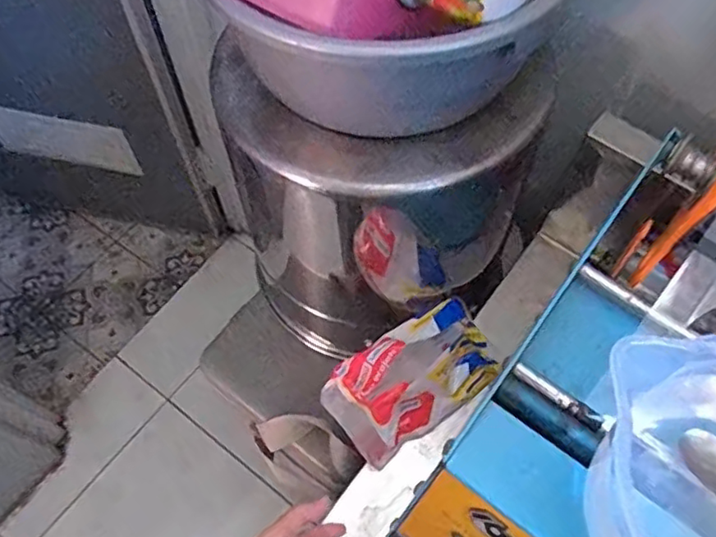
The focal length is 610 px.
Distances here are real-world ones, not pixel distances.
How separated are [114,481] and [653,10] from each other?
125.3 cm

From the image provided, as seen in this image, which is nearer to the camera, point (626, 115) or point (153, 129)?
point (626, 115)

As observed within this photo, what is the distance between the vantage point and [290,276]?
0.802m

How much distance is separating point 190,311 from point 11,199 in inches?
22.41

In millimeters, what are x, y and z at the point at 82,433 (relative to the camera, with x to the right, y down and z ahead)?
(-596, 356, 1324)

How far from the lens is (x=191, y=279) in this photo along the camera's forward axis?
147.7 centimetres

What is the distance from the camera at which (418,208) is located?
2.119 feet

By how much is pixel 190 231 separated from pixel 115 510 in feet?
2.207

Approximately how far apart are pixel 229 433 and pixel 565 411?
1.104 meters

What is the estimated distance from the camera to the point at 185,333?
1418 mm

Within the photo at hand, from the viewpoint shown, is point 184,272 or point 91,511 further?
point 184,272

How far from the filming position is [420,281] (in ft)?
2.172

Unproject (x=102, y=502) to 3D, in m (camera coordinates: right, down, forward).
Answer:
(-0.521, 0.476, 1.247)

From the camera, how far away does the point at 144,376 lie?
1.389m

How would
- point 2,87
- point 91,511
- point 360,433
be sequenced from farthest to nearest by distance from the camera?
point 2,87
point 91,511
point 360,433

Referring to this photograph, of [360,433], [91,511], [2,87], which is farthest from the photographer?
[2,87]

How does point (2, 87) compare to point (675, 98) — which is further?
point (2, 87)

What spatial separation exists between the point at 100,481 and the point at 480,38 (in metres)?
1.218

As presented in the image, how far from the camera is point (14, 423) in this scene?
3.826 feet

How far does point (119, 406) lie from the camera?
1.347 m

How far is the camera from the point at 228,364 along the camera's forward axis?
81.0cm

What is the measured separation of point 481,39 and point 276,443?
52.5cm

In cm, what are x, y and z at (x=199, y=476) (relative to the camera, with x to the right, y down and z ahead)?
(-33.1, 43.3, 127.4)
